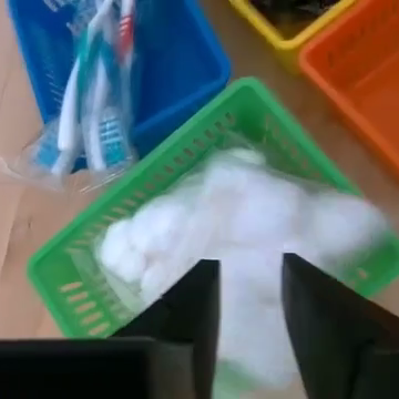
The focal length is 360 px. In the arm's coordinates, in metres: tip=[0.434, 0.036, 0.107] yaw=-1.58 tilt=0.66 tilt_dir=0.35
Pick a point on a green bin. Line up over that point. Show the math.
Green bin: at (76, 287)
Spot straight below the gripper: (268, 275)
Error right in the picture ~ -0.108 m
Error up in the picture ~ -0.003 m
Picture right, in the arm's axes = (cos(yaw), sin(yaw)) = (cos(-1.58), sin(-1.58)) = (-0.009, -1.000)
Picture up, in the arm's axes = (-sin(yaw), cos(yaw)) = (1.000, -0.009)
Move = error right * picture right + error up * picture up = -0.108 * (-0.009, -1.000) + (-0.003) * (1.000, -0.009) = (-0.002, 0.108) m
New position = tip + move = (0.434, 0.036) + (-0.002, 0.108) = (0.432, 0.144) m
Distance to move = sqrt((-0.002)**2 + 0.108**2) = 0.108 m
Already lined up (within 0.02 m)? 0.108 >= 0.02, so no
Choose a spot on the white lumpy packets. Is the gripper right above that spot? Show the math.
White lumpy packets: at (235, 226)
Spot straight below the gripper: (268, 275)
Error right in the picture ~ -0.014 m
Error up in the picture ~ 0.023 m
Picture right, in the arm's axes = (cos(yaw), sin(yaw)) = (cos(-1.58), sin(-1.58)) = (-0.009, -1.000)
Picture up, in the arm's axes = (-sin(yaw), cos(yaw)) = (1.000, -0.009)
Move = error right * picture right + error up * picture up = -0.014 * (-0.009, -1.000) + 0.023 * (1.000, -0.009) = (0.023, 0.014) m
New position = tip + move = (0.434, 0.036) + (0.023, 0.014) = (0.457, 0.050) m
Distance to move = sqrt(0.023**2 + 0.014**2) = 0.027 m
Lined up (within 0.02 m)? 0.027 >= 0.02, so no
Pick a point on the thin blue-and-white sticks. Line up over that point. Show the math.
Thin blue-and-white sticks: at (86, 93)
Spot straight below the gripper: (268, 275)
Error right in the picture ~ -0.096 m
Error up in the picture ~ 0.100 m
Picture right, in the arm's axes = (cos(yaw), sin(yaw)) = (cos(-1.58), sin(-1.58)) = (-0.009, -1.000)
Picture up, in the arm's axes = (-sin(yaw), cos(yaw)) = (1.000, -0.009)
Move = error right * picture right + error up * picture up = -0.096 * (-0.009, -1.000) + 0.100 * (1.000, -0.009) = (0.101, 0.095) m
New position = tip + move = (0.434, 0.036) + (0.101, 0.095) = (0.535, 0.131) m
Distance to move = sqrt(0.101**2 + 0.095**2) = 0.139 m
Already lined up (within 0.02 m)? 0.139 >= 0.02, so no
